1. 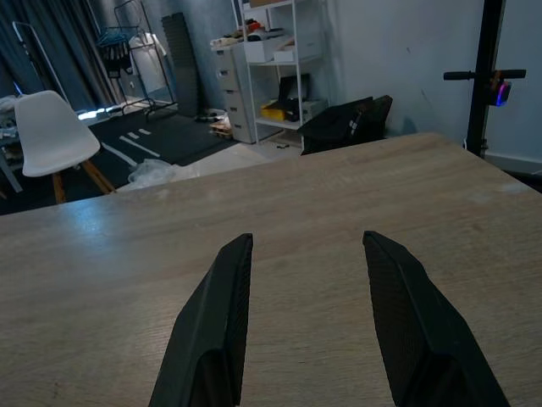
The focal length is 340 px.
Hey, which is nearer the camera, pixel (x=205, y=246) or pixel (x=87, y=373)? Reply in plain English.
That would be pixel (x=87, y=373).
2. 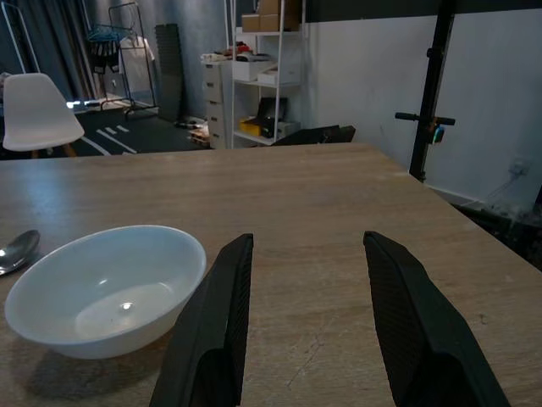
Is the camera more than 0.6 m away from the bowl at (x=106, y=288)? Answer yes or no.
no
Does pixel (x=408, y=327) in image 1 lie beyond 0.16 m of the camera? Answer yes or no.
no
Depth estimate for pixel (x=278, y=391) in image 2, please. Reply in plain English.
Looks like 0.233 m.
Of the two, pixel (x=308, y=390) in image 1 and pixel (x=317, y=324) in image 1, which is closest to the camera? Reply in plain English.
Looks like pixel (x=308, y=390) in image 1.
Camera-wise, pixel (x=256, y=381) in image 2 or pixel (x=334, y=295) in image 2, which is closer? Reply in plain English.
The nearer one is pixel (x=256, y=381) in image 2.
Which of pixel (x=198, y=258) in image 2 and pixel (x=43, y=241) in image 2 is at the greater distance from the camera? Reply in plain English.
Pixel (x=43, y=241) in image 2 is farther.
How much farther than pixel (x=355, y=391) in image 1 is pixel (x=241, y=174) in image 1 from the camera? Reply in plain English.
Around 0.316 m, I think.
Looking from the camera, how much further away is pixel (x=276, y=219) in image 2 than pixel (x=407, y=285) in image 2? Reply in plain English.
0.378 m.
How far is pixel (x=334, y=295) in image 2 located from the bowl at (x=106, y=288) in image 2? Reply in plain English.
My estimate is 0.205 m.
